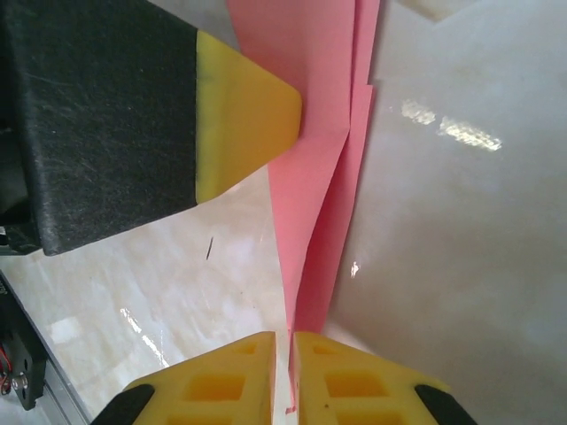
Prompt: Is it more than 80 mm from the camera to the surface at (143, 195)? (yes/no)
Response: No

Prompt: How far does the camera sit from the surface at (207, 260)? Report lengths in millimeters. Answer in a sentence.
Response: From where the picture was taken, the surface at (207, 260) is about 135 mm away.

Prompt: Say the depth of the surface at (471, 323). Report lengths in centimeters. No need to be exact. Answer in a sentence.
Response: Seen from the camera, the surface at (471, 323) lies at a depth of 8 cm.

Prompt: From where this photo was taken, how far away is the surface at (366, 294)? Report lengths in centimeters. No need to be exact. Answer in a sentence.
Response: From the lens, the surface at (366, 294) is about 10 cm away.

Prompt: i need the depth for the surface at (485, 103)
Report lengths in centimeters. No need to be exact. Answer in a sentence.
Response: The estimated depth of the surface at (485, 103) from the camera is 7 cm.

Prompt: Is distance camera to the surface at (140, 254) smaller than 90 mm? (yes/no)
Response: No

